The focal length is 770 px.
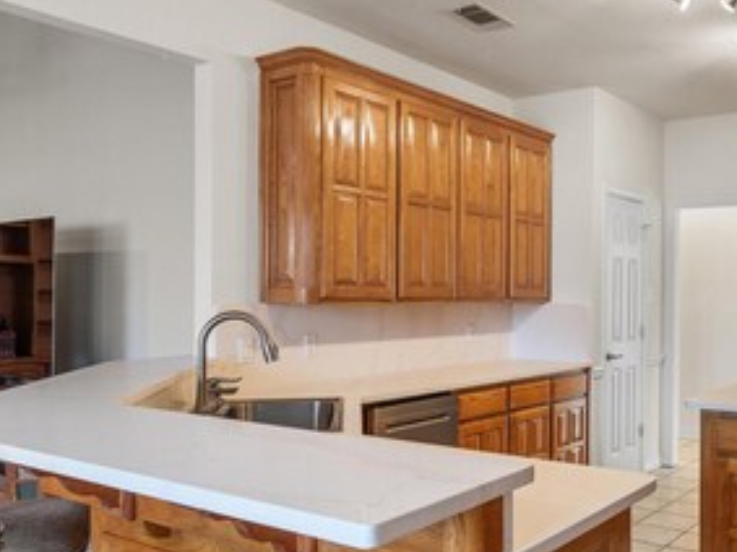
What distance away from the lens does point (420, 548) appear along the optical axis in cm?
128

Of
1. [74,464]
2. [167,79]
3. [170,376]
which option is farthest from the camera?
[167,79]

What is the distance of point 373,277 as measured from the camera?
12.8 feet

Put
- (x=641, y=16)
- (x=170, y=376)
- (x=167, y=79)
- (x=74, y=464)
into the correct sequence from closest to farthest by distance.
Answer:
(x=74, y=464), (x=170, y=376), (x=641, y=16), (x=167, y=79)

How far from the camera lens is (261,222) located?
12.6 ft

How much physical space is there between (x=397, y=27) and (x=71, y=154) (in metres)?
2.63

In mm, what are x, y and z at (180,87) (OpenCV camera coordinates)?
(-1036, -1088, 4764)

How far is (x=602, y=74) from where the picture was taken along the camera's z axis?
4.73 m

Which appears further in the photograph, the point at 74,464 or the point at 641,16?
the point at 641,16

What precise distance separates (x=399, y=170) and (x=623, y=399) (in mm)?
2518

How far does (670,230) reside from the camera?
583 centimetres

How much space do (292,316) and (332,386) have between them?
41cm

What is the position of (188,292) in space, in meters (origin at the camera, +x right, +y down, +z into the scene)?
(-0.98, 0.10, 4.70)

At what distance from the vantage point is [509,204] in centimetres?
478

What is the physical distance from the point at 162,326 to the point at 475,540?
394cm

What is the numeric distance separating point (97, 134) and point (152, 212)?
0.82 metres

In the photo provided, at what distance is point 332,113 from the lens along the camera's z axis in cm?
374

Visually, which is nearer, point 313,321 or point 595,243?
point 313,321

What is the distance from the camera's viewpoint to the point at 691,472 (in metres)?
5.49

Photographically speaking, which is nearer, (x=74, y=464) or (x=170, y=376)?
(x=74, y=464)

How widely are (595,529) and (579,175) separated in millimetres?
3832

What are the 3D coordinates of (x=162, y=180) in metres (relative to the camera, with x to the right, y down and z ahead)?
(-1.17, -0.56, 4.89)

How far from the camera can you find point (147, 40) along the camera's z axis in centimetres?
345
